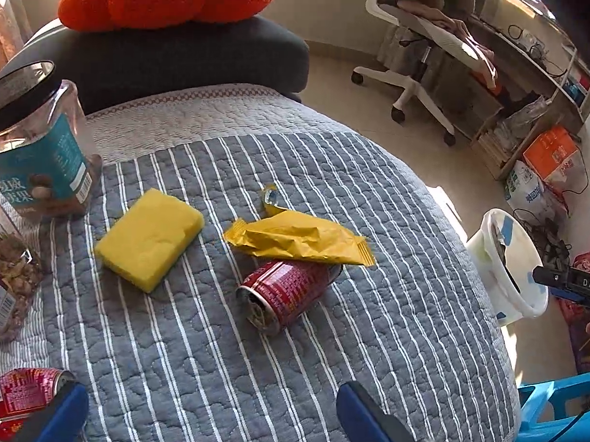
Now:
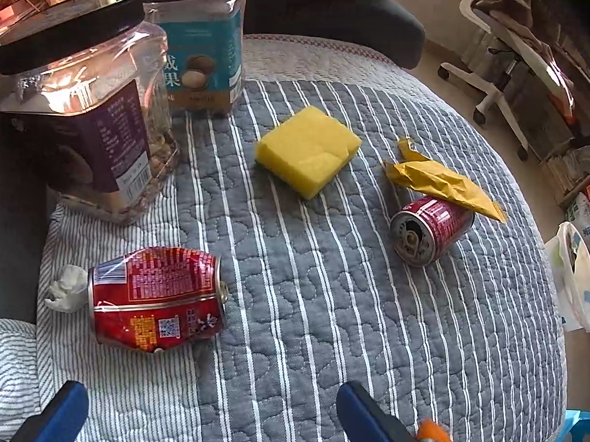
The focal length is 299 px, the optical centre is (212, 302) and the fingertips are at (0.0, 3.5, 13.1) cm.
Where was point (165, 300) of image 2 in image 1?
[31, 410]
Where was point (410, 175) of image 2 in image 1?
[252, 241]
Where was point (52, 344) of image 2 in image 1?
out of view
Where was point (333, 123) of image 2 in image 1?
[172, 203]
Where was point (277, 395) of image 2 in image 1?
out of view
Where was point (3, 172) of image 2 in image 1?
out of view
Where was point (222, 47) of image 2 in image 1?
[51, 161]
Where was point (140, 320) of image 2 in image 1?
[19, 427]
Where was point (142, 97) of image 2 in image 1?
out of view
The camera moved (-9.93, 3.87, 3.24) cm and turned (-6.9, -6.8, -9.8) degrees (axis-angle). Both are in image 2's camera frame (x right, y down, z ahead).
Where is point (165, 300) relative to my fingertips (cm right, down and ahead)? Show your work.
Same point in image 1: (31, 410)
Lens distortion: too large to triangulate
Depth by eye ≈ 18.2 cm
Right of the camera = (x - centre x) × depth / focal length = (165 - 212) × 18.2 / 299 = -2.9 cm
Down from the camera = (y - centre y) × depth / focal length = (300 - 302) × 18.2 / 299 = -0.1 cm
Offset = (right, down, depth) - fingertips = (-2.9, -0.1, 18.2) - (0.0, 3.5, 13.1) = (-2.9, -3.6, 5.1) cm
Between the fingers? no
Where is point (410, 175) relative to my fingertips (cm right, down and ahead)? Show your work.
Same point in image 1: (252, 241)
Lens distortion: too large to triangulate
Depth by eye ≈ 19.8 cm
Right of the camera ≈ 17.2 cm
Down from the camera ≈ -11.0 cm
Offset = (right, down, depth) - fingertips = (17.2, -11.0, 19.8) - (0.0, 3.5, 13.1) = (17.2, -14.5, 6.7) cm
Between the fingers? no
